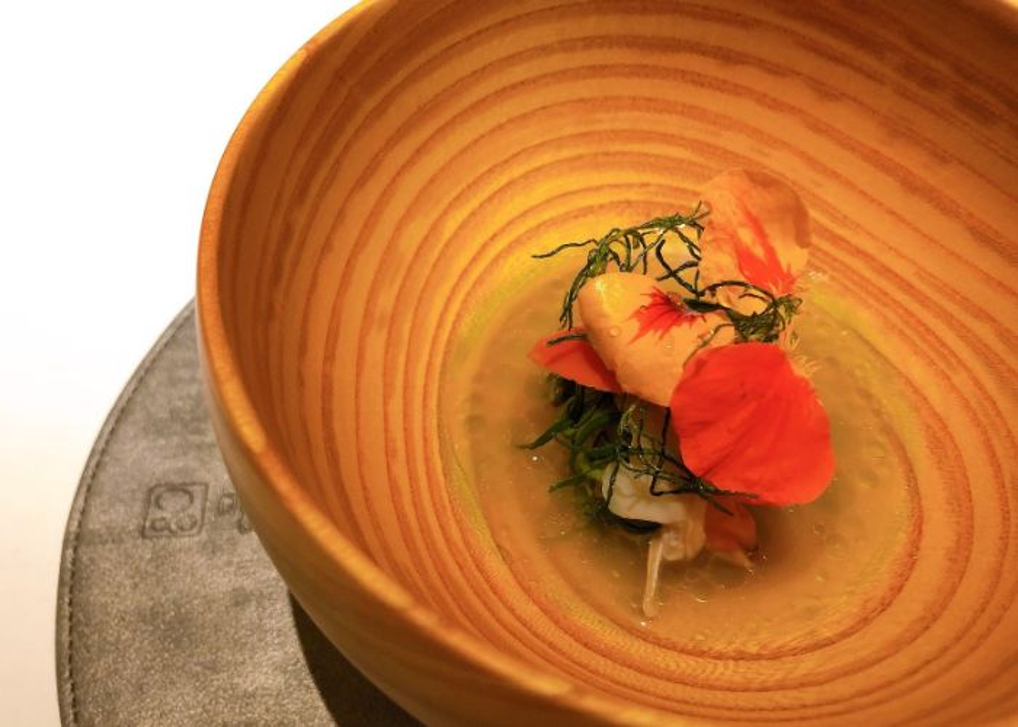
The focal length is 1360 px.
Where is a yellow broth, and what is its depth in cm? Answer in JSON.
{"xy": [703, 586], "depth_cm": 25.8}
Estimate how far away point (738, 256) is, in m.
0.26
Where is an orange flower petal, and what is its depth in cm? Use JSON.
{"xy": [752, 425], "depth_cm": 23.2}
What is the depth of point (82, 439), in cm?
28.8
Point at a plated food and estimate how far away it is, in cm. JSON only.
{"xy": [690, 375], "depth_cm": 23.1}
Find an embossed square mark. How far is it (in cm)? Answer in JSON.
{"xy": [175, 511], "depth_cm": 27.2}
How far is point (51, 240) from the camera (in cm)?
32.6
